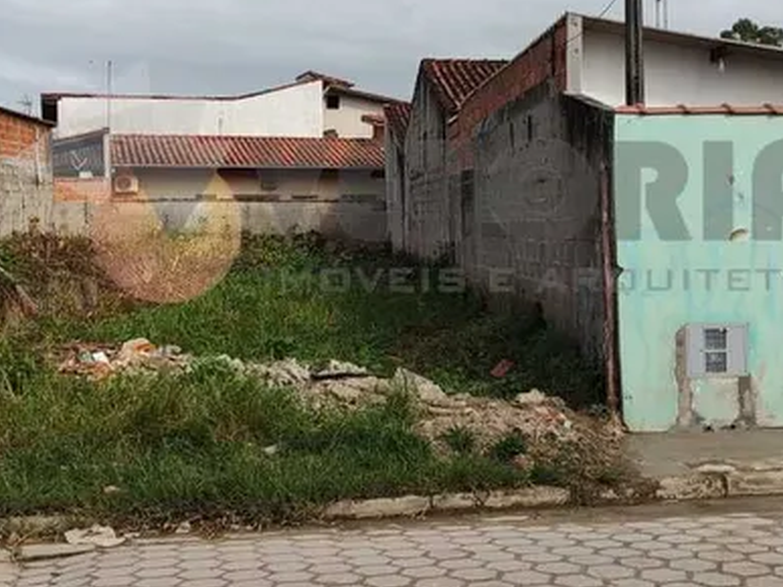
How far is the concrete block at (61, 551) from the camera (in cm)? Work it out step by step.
Opposite edges: (15, 554), (95, 546)
True span ≈ 39.2 cm
Span in pixels = √((95 − 15)² + (554 − 546)²) = 80 px
Focal length ≈ 1040 px
Depth = focal length × true span ÷ span in pixels = 1040 × 39.2 ÷ 80 = 509.6 cm
